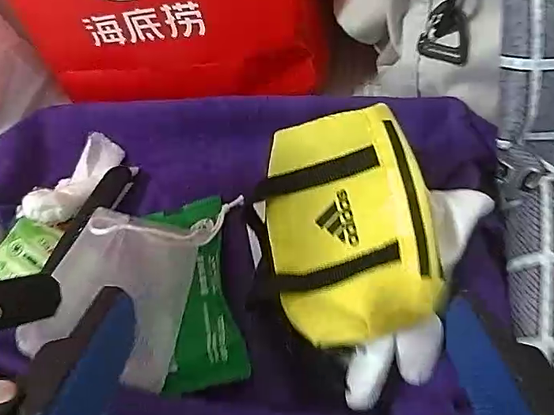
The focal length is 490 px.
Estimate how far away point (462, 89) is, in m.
0.295
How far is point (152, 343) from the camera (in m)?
0.246
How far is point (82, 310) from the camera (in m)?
0.257
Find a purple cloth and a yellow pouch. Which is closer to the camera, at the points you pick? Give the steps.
Purple cloth: at (191, 151), depth ~ 34.7 cm
Yellow pouch: at (354, 254), depth ~ 21.2 cm
Comparison: 21.2 < 34.7
Answer: yellow pouch
